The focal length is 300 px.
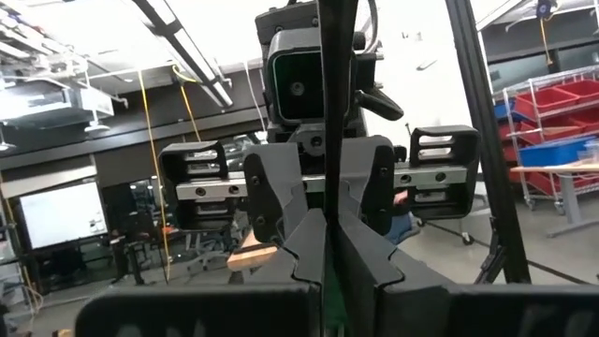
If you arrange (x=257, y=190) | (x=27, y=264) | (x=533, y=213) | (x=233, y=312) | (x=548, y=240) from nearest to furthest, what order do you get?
1. (x=233, y=312)
2. (x=257, y=190)
3. (x=548, y=240)
4. (x=533, y=213)
5. (x=27, y=264)

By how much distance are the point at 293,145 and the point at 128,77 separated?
497.2 centimetres

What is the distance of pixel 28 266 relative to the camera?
14.080 feet

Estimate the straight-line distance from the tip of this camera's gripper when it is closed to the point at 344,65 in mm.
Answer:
57

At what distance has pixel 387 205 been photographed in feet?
0.581

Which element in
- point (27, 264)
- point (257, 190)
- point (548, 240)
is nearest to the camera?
point (257, 190)

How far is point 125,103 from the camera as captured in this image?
4574 mm

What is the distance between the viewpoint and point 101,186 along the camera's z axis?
4467mm

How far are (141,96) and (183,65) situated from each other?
2232 mm

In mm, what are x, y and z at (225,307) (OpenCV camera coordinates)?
(-9, 16, 36)

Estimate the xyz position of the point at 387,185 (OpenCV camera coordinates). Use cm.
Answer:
(4.8, 0.8, 17.1)

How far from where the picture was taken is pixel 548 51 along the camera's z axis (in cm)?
429.4

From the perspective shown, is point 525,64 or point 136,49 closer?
point 136,49

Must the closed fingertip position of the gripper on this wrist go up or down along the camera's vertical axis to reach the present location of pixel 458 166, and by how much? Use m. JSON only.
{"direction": "up", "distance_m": 0.022}

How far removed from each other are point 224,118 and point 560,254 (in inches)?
172.33

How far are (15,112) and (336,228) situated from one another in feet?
16.236

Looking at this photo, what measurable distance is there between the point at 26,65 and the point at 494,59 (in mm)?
5843

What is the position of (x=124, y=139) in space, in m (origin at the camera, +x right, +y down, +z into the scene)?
(-2.679, -0.488, 4.540)

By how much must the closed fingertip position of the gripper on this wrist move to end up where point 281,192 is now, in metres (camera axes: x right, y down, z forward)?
(-0.021, -0.008, 0.050)

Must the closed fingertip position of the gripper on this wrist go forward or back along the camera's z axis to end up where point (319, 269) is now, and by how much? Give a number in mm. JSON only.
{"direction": "back", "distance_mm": 45}

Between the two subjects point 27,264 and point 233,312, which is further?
point 27,264

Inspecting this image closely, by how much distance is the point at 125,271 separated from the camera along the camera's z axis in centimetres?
458.4

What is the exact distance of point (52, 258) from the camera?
450.5 centimetres

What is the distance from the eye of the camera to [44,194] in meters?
4.307

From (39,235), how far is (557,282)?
601.2 cm

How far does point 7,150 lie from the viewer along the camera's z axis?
4277mm

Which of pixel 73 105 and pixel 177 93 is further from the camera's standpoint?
pixel 177 93
